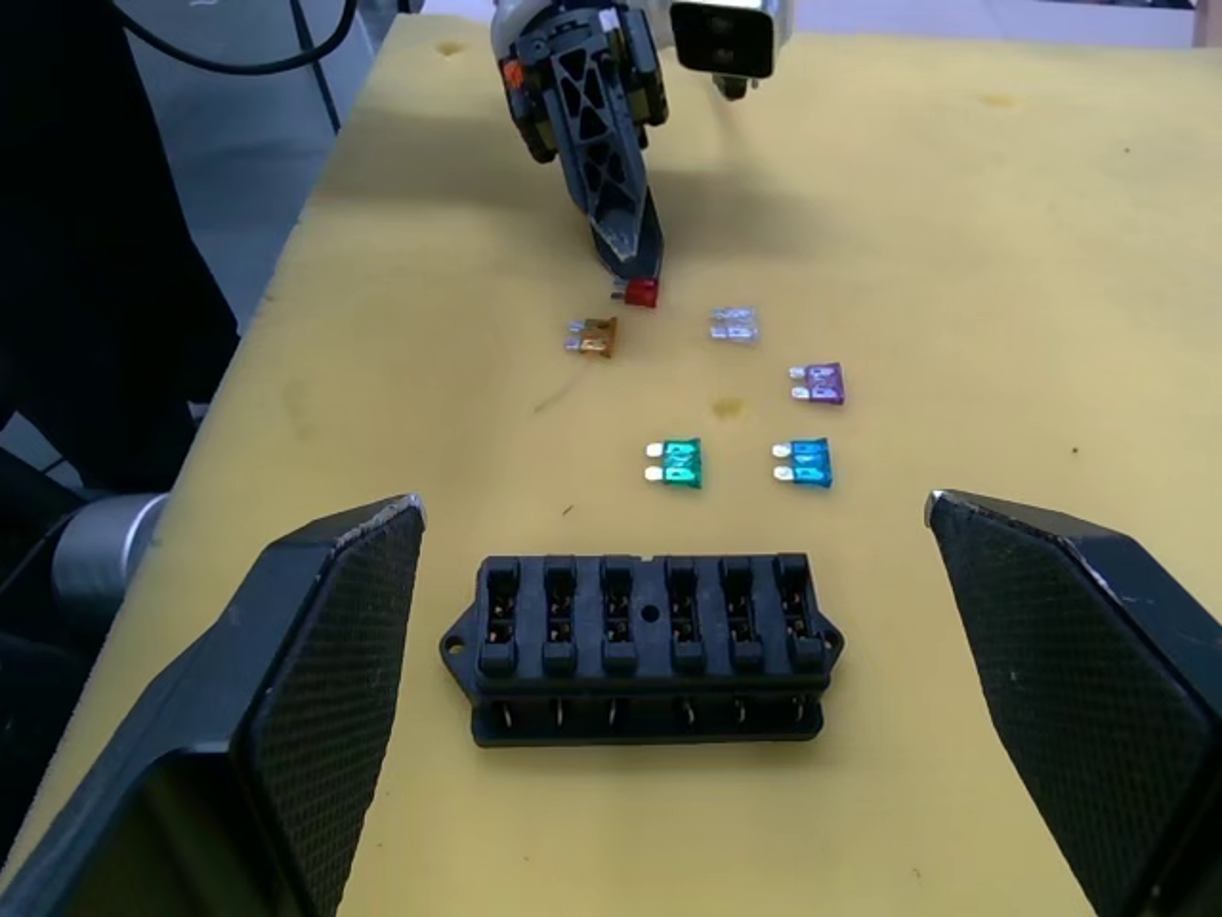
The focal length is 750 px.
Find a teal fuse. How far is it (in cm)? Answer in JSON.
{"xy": [808, 469], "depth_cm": 25.3}
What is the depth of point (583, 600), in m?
0.195
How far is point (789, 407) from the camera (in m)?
0.276
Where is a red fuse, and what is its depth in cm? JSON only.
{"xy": [638, 291], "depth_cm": 30.0}
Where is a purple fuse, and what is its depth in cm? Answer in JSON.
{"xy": [821, 386], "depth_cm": 27.7}
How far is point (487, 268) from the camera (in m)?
0.310
